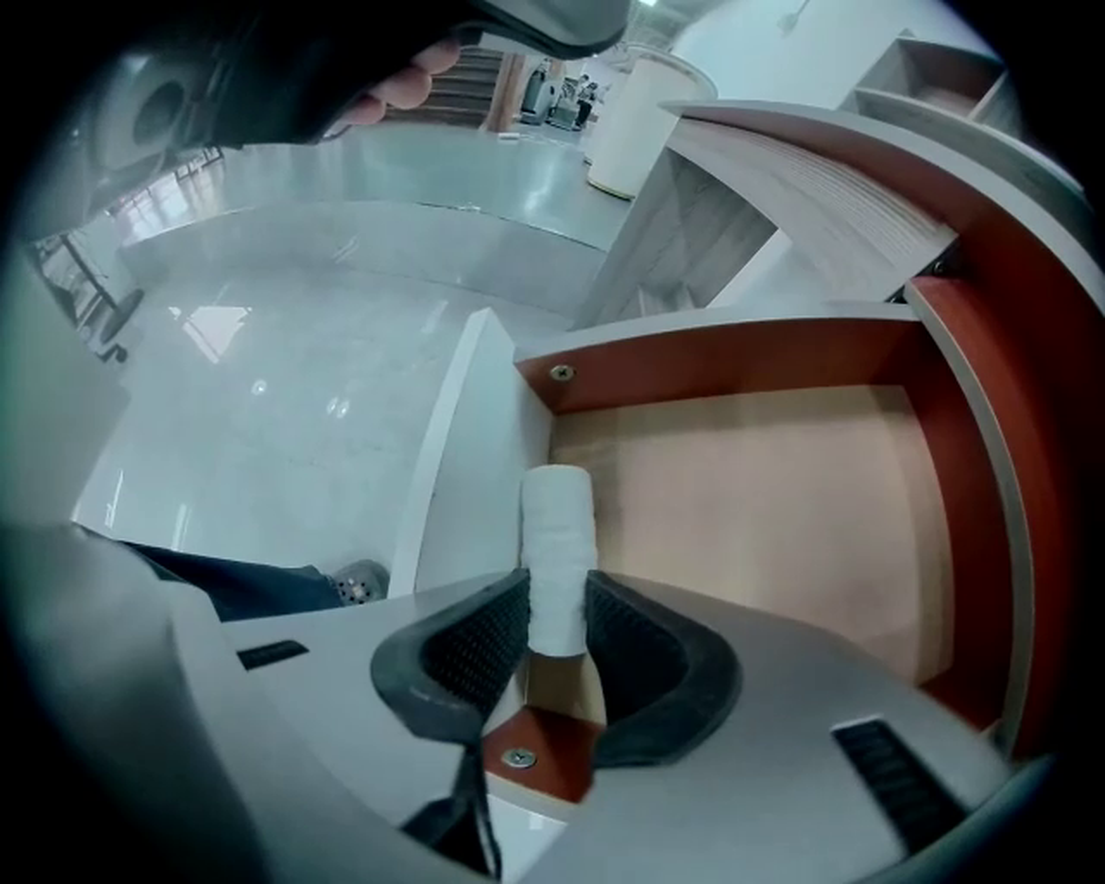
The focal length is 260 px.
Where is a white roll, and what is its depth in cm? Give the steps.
Pixel: (558, 511)
Edge pixels: (524, 561), (596, 561)
Apparent size = 596 - 524 = 72 px
Real size: about 3.3 cm
Distance = focal length * real size / apparent size = 260 * 3.3 / 72 = 11.9 cm
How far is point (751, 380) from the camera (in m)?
0.12
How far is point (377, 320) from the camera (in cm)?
66.2
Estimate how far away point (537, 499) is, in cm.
11.5
